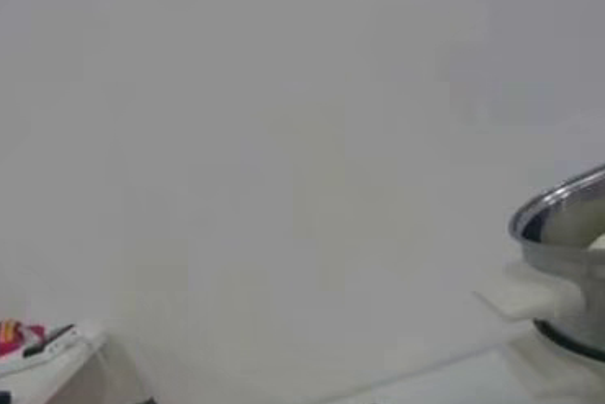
Query: the handle at pixel (525, 293) how wide
No need to be exact.
Result: About 58mm.
